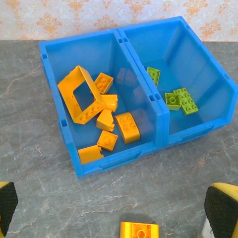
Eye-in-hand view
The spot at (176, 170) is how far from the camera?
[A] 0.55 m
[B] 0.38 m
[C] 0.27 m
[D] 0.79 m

B

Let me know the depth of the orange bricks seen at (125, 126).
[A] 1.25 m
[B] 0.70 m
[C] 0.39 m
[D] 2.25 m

C

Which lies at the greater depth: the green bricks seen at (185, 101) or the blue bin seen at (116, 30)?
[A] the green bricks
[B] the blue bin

A

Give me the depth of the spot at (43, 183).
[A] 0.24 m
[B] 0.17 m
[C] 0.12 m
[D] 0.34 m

D

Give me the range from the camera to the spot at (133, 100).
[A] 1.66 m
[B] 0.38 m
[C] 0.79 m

B

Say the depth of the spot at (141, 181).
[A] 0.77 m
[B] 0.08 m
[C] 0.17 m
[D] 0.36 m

D

